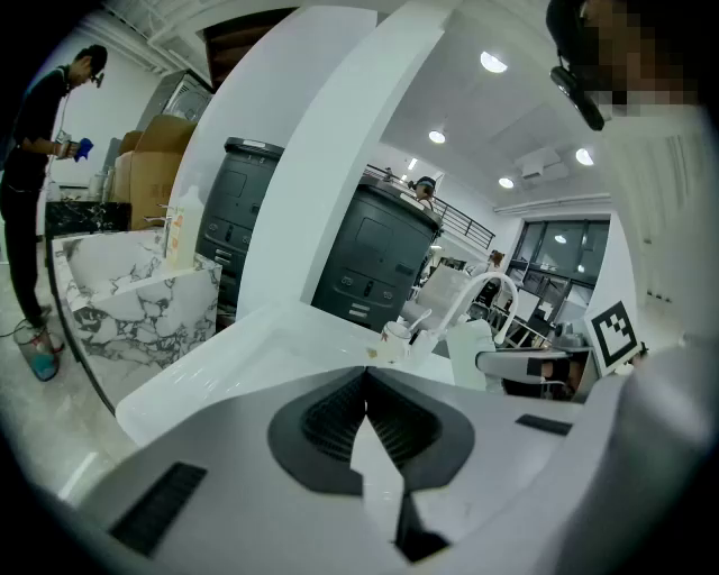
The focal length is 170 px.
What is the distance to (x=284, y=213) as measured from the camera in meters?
0.440

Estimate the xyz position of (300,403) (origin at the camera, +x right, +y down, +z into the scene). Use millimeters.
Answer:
(-27, 51, 62)

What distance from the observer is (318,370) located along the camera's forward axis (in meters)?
0.373

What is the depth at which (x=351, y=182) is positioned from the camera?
506 millimetres

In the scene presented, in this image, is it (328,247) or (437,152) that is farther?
(437,152)

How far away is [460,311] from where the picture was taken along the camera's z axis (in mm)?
1229

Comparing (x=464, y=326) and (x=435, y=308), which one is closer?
(x=464, y=326)

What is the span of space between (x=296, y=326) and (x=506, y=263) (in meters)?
7.375

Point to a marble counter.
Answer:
[134,302]

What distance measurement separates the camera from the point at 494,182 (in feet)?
14.347

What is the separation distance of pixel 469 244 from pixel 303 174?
6903 mm

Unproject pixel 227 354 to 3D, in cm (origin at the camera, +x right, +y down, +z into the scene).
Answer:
(-23.6, 12.1, 23.8)

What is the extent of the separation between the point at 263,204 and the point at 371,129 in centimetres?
39.2

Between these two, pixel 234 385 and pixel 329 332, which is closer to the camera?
pixel 234 385

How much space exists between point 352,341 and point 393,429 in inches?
15.73

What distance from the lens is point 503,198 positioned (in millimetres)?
4773

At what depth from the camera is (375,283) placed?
84.7cm

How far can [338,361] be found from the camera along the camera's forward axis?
15.61 inches
